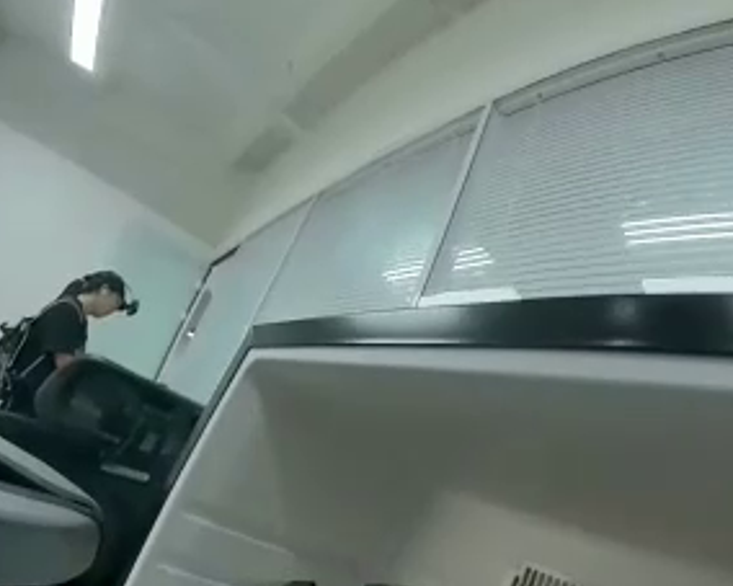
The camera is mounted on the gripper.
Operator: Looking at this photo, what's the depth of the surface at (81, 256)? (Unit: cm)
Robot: 288.2
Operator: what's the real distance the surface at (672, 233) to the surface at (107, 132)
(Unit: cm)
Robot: 394.8
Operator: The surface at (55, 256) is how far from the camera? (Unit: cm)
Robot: 275.8
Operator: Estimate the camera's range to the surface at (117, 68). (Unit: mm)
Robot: 2812
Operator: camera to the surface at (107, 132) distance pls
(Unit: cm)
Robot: 309.0
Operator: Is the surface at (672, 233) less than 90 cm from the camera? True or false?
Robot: true
